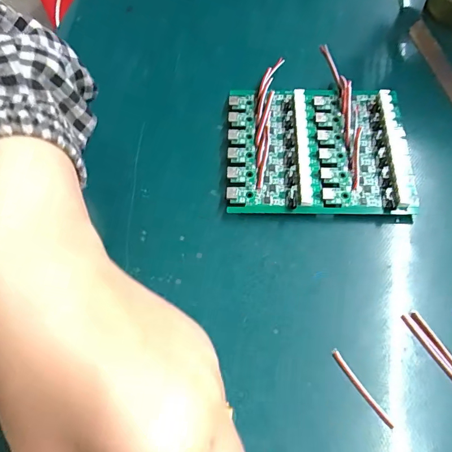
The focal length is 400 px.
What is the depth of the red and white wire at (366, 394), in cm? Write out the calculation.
Endpoints: (332, 350), (392, 429)
Real size ≈ 5.4 cm
Size in the image = √((392 - 332)² + (429 - 350)²) = 99 px
Distance from the camera = focal length · real size / size in the image = 400 · 5.4 / 99 = 21.8 cm
